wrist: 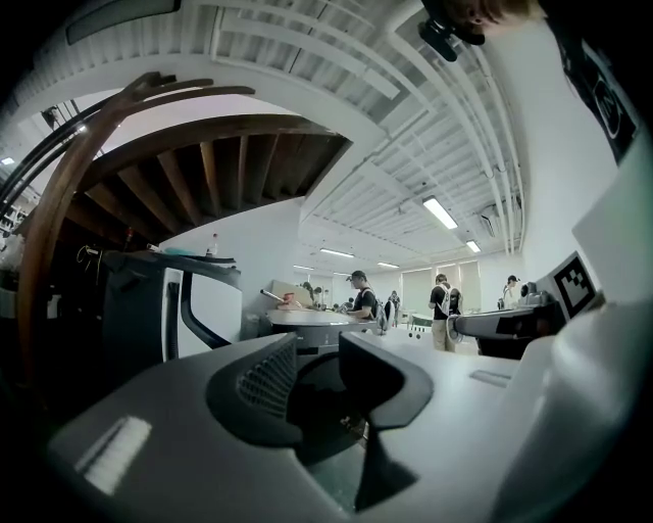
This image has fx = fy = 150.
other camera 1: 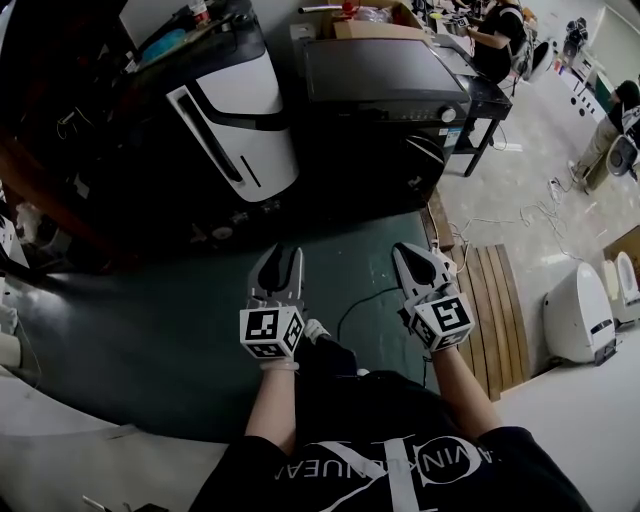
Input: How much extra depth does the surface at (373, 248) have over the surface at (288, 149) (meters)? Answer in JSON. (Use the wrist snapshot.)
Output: {"result_m": 3.70}
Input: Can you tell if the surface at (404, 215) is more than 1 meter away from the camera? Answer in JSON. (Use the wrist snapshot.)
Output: {"result": true}
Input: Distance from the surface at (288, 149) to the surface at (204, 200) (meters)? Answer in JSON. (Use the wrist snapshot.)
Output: {"result_m": 1.00}
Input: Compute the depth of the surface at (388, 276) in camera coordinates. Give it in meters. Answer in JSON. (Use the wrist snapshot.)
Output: {"result_m": 5.83}
